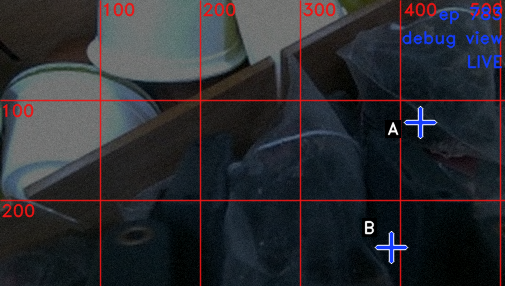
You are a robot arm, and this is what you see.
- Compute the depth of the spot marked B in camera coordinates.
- approx. 7.8 cm
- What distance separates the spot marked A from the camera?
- approx. 10.2 cm
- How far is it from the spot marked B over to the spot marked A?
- approx. 3.9 cm
